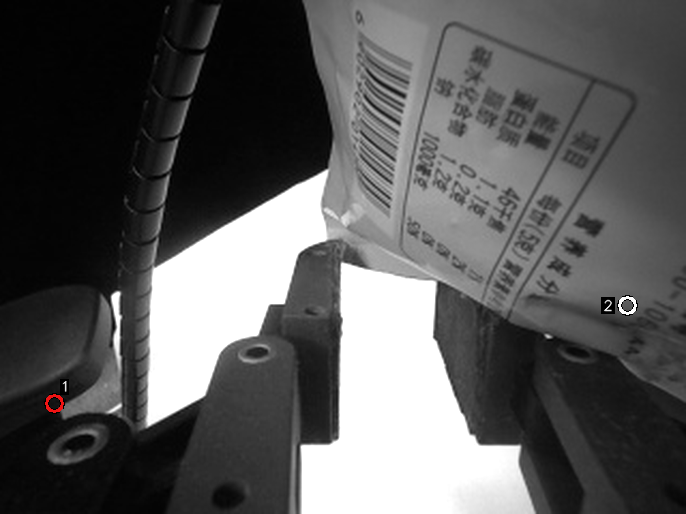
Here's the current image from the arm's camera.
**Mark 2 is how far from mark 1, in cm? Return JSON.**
{"estimate_cm": 26.8}

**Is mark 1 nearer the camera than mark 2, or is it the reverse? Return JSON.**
{"estimate": "mark 2"}

